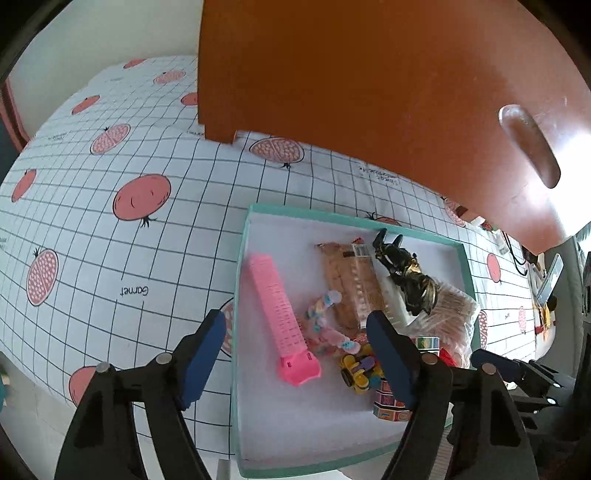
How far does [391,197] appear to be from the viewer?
0.980 ft

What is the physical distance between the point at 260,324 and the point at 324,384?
0.264ft

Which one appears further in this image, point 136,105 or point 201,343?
point 136,105

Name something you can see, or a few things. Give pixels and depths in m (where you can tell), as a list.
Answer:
- small yellow toy (356, 371): 0.159 m
- pomegranate-print tabletop (110, 229): 0.184 m
- recessed handle (528, 144)

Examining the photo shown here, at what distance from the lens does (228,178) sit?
24.3 cm

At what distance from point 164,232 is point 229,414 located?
7.11 inches

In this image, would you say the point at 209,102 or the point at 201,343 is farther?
the point at 209,102

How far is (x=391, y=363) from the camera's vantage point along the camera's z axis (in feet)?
0.251

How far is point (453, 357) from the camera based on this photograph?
17.6cm

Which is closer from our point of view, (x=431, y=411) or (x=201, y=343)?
(x=431, y=411)

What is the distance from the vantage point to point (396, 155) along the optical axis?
23.7 centimetres

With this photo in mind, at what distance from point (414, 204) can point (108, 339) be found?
421mm

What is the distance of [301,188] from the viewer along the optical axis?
26.2cm

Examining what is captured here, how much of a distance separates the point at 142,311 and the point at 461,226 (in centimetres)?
47.8

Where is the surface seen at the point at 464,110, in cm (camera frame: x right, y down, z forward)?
(18.5, -15.5, 15.6)

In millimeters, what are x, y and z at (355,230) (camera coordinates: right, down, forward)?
(67, -25, 242)

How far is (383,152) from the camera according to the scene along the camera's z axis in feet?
0.780

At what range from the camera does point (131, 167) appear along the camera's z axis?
0.711 feet
